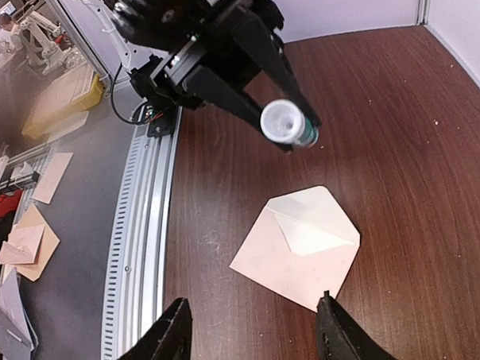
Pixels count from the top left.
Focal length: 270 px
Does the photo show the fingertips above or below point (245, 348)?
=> Above
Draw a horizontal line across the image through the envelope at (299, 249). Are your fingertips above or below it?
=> Below
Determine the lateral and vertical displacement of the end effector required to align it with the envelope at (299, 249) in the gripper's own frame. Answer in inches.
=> 2.8 in to the right, 6.8 in down
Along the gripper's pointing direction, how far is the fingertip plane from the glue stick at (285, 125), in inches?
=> 2.7 in
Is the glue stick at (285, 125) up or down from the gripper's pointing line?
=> Up
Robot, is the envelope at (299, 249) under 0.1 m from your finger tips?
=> No
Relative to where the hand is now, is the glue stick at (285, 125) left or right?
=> Right
